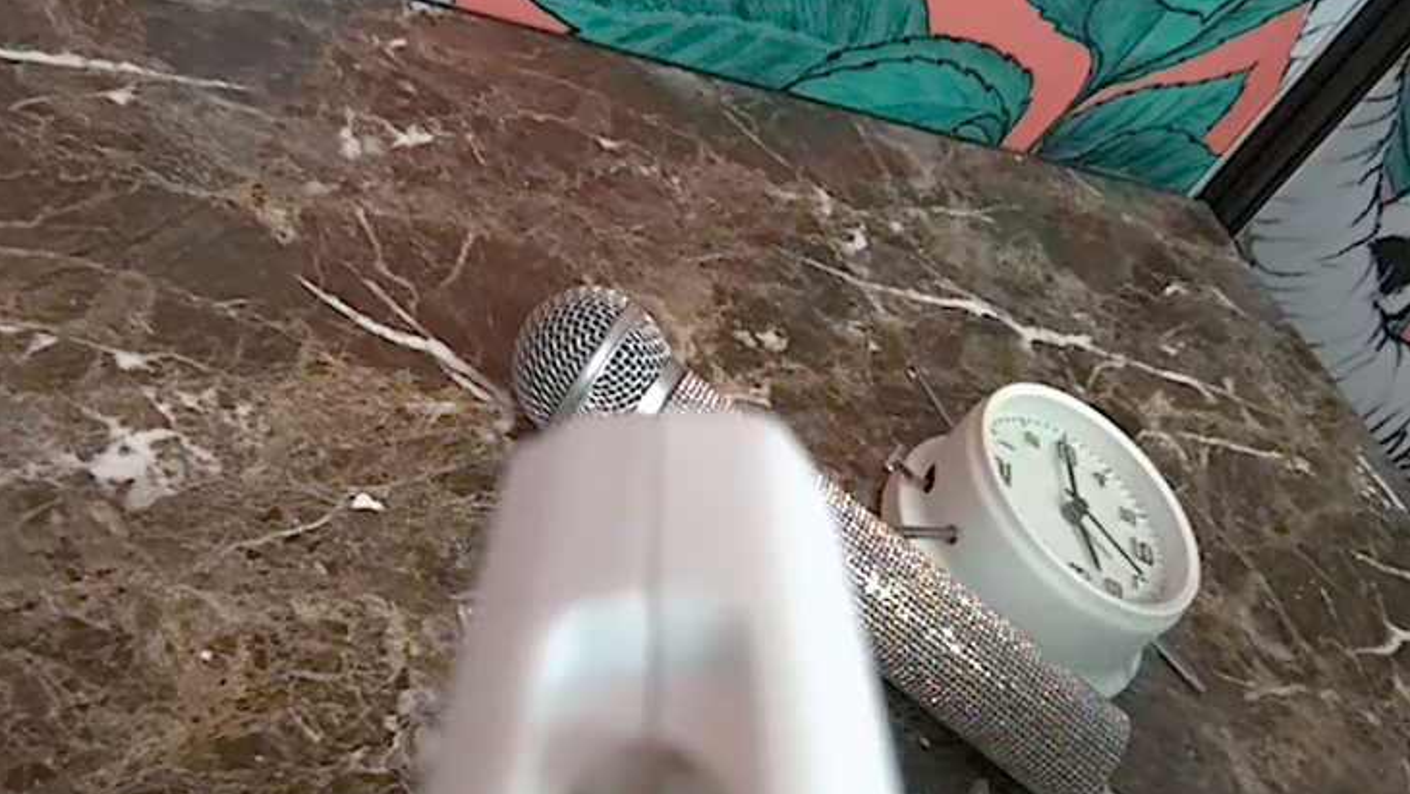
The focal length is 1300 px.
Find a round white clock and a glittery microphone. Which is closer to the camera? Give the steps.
Round white clock: at (1036, 499), depth ≈ 47.6 cm
Glittery microphone: at (599, 362), depth ≈ 40.0 cm
Depths: 40.0 < 47.6
Closer: glittery microphone
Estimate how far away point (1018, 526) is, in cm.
44.7
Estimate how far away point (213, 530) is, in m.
0.352
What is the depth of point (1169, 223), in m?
0.828
